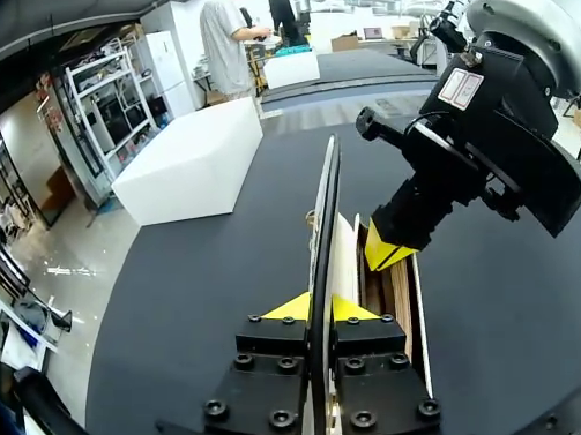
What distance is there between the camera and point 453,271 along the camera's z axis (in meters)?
0.294

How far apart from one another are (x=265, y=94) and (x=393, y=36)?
3891 millimetres

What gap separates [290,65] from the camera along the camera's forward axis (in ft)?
4.341

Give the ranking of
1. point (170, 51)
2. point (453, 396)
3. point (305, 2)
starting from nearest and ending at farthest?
point (453, 396) → point (305, 2) → point (170, 51)

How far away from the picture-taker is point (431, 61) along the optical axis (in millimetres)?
2897

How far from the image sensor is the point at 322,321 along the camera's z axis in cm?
8.5

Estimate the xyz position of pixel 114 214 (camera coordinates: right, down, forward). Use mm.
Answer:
(-2182, -21, 2452)

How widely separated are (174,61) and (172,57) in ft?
0.394

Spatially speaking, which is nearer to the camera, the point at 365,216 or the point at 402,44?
the point at 365,216

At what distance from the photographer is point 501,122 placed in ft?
0.250

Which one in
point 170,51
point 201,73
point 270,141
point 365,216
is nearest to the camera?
point 365,216

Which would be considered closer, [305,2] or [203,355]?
[203,355]

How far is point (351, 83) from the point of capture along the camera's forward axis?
1093 millimetres

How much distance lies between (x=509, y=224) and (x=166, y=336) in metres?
0.624

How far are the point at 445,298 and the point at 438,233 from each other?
0.394ft

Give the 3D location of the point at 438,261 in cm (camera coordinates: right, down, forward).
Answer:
(21.9, 6.8, 31.4)

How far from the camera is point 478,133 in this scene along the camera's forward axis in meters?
0.091

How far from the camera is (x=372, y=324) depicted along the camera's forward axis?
84mm

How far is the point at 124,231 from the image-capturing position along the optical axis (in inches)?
82.40

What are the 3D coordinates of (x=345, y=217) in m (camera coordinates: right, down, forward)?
(0.099, 0.000, 0.432)

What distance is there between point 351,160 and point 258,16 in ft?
17.349

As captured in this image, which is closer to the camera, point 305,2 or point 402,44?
point 305,2

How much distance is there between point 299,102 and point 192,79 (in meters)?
4.468
